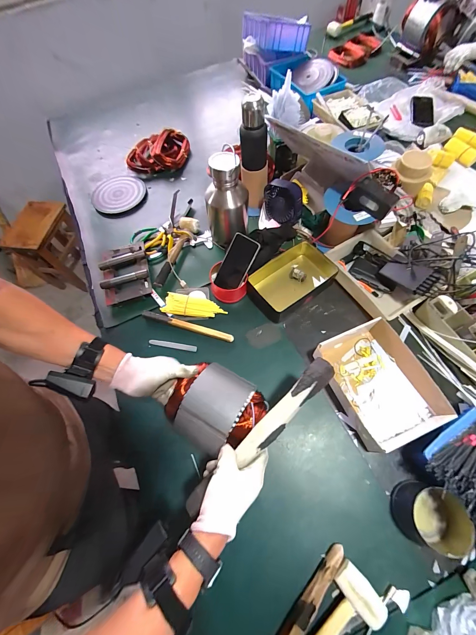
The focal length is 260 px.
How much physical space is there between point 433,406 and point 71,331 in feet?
2.377

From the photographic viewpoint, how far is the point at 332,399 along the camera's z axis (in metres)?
0.608

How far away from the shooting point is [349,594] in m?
0.439

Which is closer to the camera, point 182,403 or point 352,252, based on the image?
point 182,403

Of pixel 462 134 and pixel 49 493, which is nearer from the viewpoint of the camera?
pixel 49 493

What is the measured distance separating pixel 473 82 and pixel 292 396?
5.015 ft

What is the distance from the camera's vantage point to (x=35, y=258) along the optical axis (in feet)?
5.469

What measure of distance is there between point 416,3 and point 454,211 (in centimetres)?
102.0

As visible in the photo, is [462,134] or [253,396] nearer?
[253,396]

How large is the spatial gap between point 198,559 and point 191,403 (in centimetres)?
21.7

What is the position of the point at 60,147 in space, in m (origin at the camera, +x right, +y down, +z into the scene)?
(-0.801, -0.766, 1.165)

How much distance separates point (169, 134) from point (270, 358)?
3.257 ft

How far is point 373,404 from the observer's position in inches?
23.40

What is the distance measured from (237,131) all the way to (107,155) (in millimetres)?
565

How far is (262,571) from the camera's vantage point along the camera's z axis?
48.5 cm

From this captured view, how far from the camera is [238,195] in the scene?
0.725 m

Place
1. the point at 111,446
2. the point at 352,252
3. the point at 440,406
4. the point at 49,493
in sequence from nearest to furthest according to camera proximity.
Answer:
the point at 49,493 < the point at 440,406 < the point at 111,446 < the point at 352,252

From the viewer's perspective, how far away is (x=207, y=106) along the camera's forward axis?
119.2 cm

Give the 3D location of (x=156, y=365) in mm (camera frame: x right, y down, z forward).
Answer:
(-151, 89, 478)

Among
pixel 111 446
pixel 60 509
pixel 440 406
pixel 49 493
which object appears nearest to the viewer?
pixel 49 493

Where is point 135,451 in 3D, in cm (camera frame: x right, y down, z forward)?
(-25.1, 33.0, 63.6)

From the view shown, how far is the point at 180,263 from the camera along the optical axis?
0.834 metres

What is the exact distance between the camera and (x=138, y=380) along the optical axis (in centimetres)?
45.2
